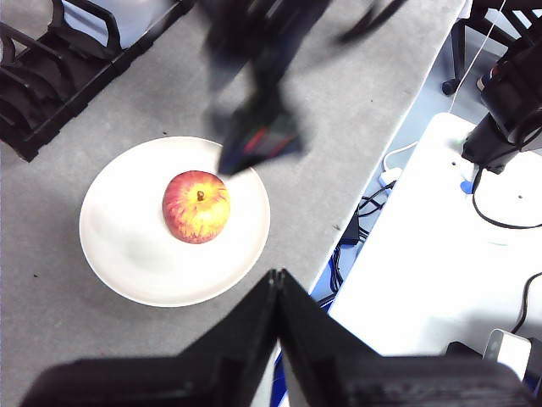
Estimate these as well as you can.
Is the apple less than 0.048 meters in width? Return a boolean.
False
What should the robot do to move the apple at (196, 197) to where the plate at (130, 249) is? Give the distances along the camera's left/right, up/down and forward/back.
Left 0.074 meters / down 0.057 meters / forward 0.012 meters.
